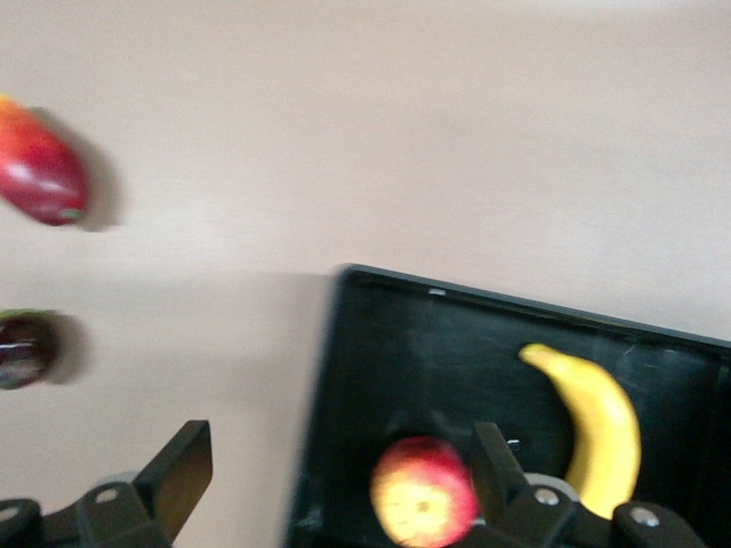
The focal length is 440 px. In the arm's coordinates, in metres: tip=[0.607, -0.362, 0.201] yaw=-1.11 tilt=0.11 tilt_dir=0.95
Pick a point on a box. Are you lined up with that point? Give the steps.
Box: at (434, 343)
Spot straight below the gripper: (370, 355)
Error right in the picture: about 0.053 m
Error up in the picture: about 0.010 m
Picture right, in the arm's axes = (cos(yaw), sin(yaw)) = (cos(-1.11), sin(-1.11)) = (0.445, -0.896)
Picture up, in the arm's axes = (-sin(yaw), cos(yaw)) = (0.896, 0.445)
Move = error right * picture right + error up * picture up = 0.053 * (0.445, -0.896) + 0.010 * (0.896, 0.445) = (0.033, -0.043) m
Goal = tip + move = (0.607, -0.362) + (0.033, -0.043) = (0.640, -0.405) m
Length of the move = sqrt(0.033^2 + (-0.043)^2) = 0.054 m
Lined up (within 0.02 m)? 0.054 >= 0.02, so no
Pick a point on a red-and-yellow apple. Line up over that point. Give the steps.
Red-and-yellow apple: at (423, 493)
Spot straight below the gripper: (370, 355)
Error right in the picture: about 0.038 m
Error up in the picture: about -0.085 m
Picture right, in the arm's axes = (cos(yaw), sin(yaw)) = (cos(-1.11), sin(-1.11)) = (0.445, -0.896)
Picture up, in the arm's axes = (-sin(yaw), cos(yaw)) = (0.896, 0.445)
Move = error right * picture right + error up * picture up = 0.038 * (0.445, -0.896) + (-0.085) * (0.896, 0.445) = (-0.059, -0.072) m
Goal = tip + move = (0.607, -0.362) + (-0.059, -0.072) = (0.548, -0.434) m
Length of the move = sqrt((-0.059)^2 + (-0.072)^2) = 0.093 m
Lined up to begin with (within 0.02 m)? 0.093 >= 0.02, so no
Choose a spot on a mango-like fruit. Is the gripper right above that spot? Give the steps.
Mango-like fruit: at (39, 170)
Spot straight below the gripper: (370, 355)
Error right in the picture: about -0.242 m
Error up in the picture: about 0.148 m
Picture right, in the arm's axes = (cos(yaw), sin(yaw)) = (cos(-1.11), sin(-1.11)) = (0.445, -0.896)
Picture up, in the arm's axes = (-sin(yaw), cos(yaw)) = (0.896, 0.445)
Move = error right * picture right + error up * picture up = -0.242 * (0.445, -0.896) + 0.148 * (0.896, 0.445) = (0.025, 0.283) m
Goal = tip + move = (0.607, -0.362) + (0.025, 0.283) = (0.632, -0.079) m
Length of the move = sqrt(0.025^2 + 0.283^2) = 0.284 m
Lined up (within 0.02 m)? 0.284 >= 0.02, so no
